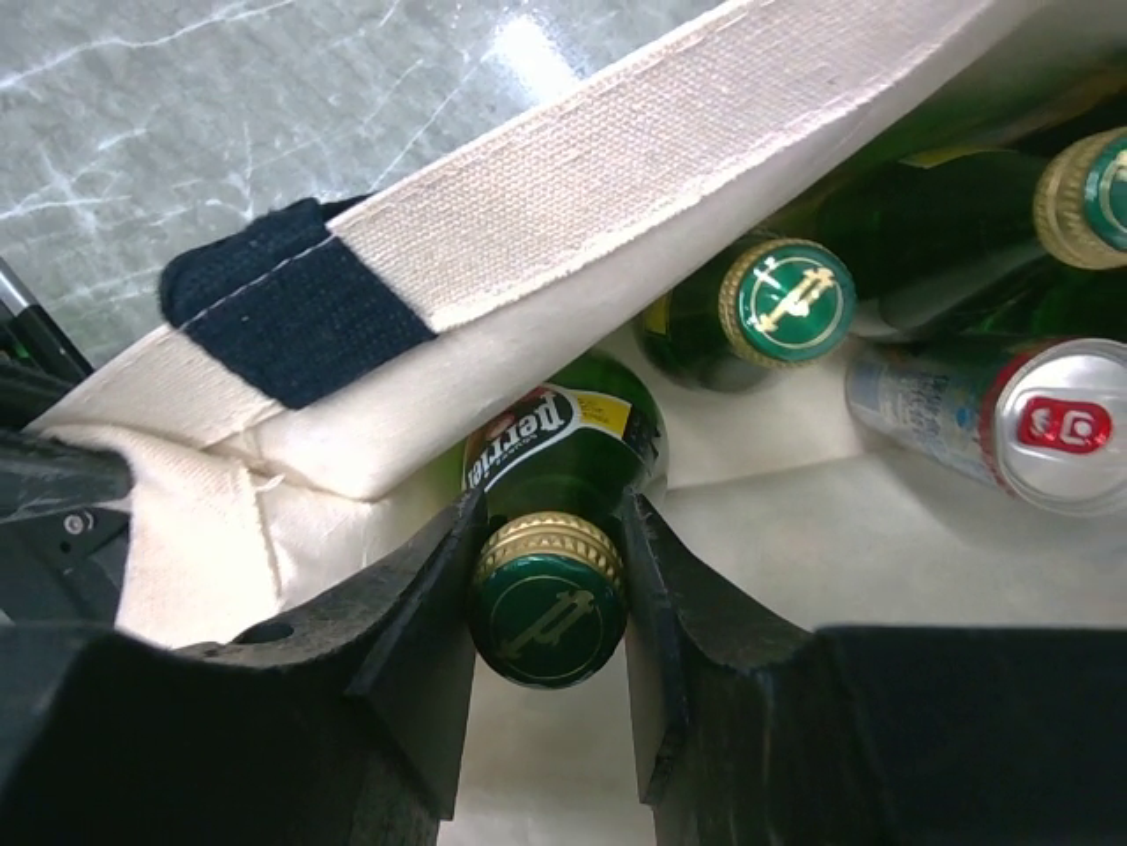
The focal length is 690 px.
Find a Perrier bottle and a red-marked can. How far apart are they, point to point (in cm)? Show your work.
Perrier bottle: pixel (576, 441), depth ≈ 16.3 cm
Red-marked can: pixel (1027, 415), depth ≈ 19.7 cm
Difference in the image plane ≈ 13.0 cm
Depth difference = 19.7 − 16.3 = 3.4 cm
Total distance = √(difference in the image plane² + depth difference²) = √(13.0² + 3.4²) = 13.4 cm
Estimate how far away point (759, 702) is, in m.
0.046
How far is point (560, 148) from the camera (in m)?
0.104
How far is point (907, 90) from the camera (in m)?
0.115
